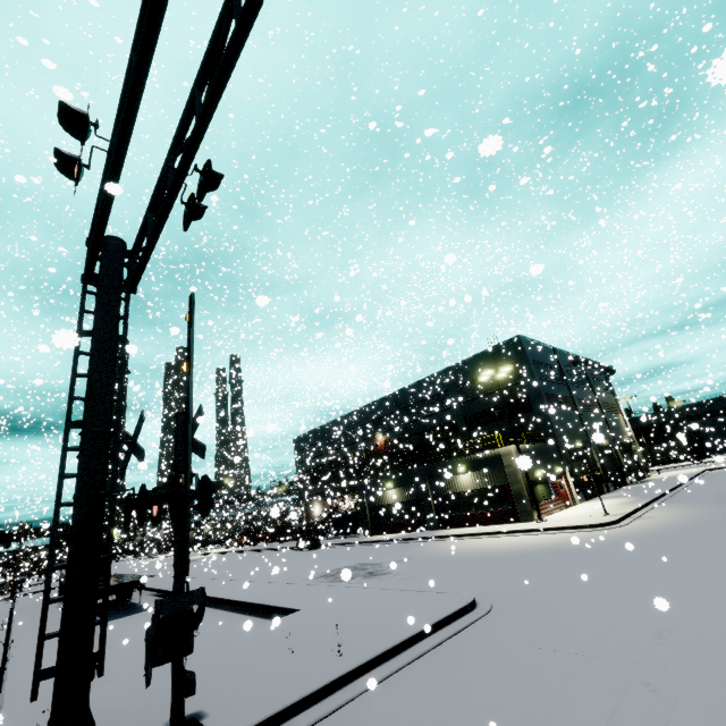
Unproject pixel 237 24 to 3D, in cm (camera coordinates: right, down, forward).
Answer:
(-139, -375, 402)

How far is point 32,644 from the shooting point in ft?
48.5

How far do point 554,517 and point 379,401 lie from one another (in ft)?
86.2

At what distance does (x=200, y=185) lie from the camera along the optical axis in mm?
6031

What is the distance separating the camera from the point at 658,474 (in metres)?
45.4

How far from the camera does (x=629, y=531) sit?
16.3m

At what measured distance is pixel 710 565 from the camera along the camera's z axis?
9922mm

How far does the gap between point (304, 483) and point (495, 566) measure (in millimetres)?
46801

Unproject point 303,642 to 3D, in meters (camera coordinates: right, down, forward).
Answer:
(-1.45, 6.82, 8.86)

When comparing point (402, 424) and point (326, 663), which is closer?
point (326, 663)

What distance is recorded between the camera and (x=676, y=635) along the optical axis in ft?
21.5

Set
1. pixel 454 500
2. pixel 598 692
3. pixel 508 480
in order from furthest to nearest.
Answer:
pixel 454 500, pixel 508 480, pixel 598 692

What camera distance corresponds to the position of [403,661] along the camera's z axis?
7.30m

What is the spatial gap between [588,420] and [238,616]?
3704cm

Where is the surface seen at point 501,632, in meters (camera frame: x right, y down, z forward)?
(3.09, 5.98, 8.06)

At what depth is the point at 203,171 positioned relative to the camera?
603 cm

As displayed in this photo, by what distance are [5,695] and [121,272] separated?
37.2 feet

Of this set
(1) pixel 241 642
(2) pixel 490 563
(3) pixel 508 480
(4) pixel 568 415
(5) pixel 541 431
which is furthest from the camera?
(4) pixel 568 415

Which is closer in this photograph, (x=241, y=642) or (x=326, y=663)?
(x=326, y=663)

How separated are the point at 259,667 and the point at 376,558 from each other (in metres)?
15.0

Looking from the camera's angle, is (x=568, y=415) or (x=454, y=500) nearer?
(x=454, y=500)

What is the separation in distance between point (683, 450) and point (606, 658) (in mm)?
83298

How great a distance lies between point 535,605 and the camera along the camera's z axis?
30.6 feet
